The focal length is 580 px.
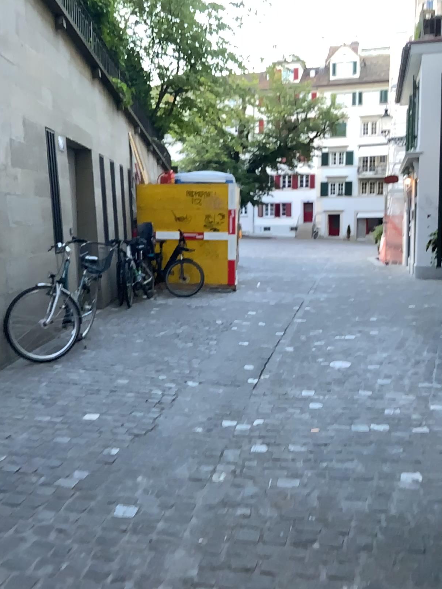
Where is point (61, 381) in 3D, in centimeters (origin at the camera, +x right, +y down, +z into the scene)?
(-126, 68, 468)

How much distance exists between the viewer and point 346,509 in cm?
262

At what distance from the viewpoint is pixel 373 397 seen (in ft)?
13.9

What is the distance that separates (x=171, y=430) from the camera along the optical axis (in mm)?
3677

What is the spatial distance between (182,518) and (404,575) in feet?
3.11

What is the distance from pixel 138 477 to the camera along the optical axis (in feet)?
9.80

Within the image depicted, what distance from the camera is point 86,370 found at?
199 inches

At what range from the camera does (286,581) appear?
83.6 inches

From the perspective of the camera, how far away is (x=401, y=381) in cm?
462

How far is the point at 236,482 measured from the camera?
2.95 m

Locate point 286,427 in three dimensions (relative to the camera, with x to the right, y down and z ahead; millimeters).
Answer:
(414, 845, 3725)

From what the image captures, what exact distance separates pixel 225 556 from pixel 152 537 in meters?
0.33

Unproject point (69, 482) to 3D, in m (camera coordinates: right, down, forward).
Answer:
(-0.73, 0.91, 2.88)

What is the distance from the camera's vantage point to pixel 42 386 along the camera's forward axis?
4504mm
